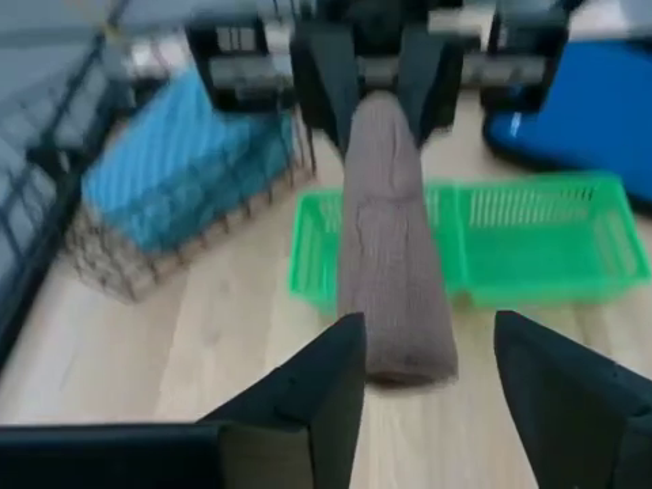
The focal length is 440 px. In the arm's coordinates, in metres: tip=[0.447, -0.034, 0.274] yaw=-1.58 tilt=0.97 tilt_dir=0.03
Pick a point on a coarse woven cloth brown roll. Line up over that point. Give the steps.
Coarse woven cloth brown roll: at (391, 280)
Where the gripper would land: (430, 350)
Error right in the picture ≈ -0.011 m
Error up in the picture ≈ 0.020 m
Picture right, in the arm's axes = (cos(yaw), sin(yaw)) = (cos(-1.58), sin(-1.58)) = (-0.009, -1.000)
Picture up, in the arm's axes = (-sin(yaw), cos(yaw)) = (1.000, -0.009)
Move = error right * picture right + error up * picture up = -0.011 * (-0.009, -1.000) + 0.020 * (1.000, -0.009) = (0.020, 0.011) m
Goal = tip + move = (0.447, -0.034) + (0.020, 0.011) = (0.467, -0.023) m
Distance to move = sqrt(0.020^2 + 0.011^2) = 0.023 m
Lined up already (within 0.02 m)? 0.023 >= 0.02, so no
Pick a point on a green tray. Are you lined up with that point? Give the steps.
Green tray: at (539, 243)
Where the gripper would land: (430, 350)
Error right in the picture ≈ 0.123 m
Error up in the picture ≈ 0.215 m
Picture right, in the arm's axes = (cos(yaw), sin(yaw)) = (cos(-1.58), sin(-1.58)) = (-0.009, -1.000)
Picture up, in the arm's axes = (-sin(yaw), cos(yaw)) = (1.000, -0.009)
Move = error right * picture right + error up * picture up = 0.123 * (-0.009, -1.000) + 0.215 * (1.000, -0.009) = (0.214, -0.125) m
Goal = tip + move = (0.447, -0.034) + (0.214, -0.125) = (0.661, -0.159) m
Distance to move = sqrt(0.214^2 + (-0.125)^2) = 0.248 m
Lined up (within 0.02 m)? 0.248 >= 0.02, so no
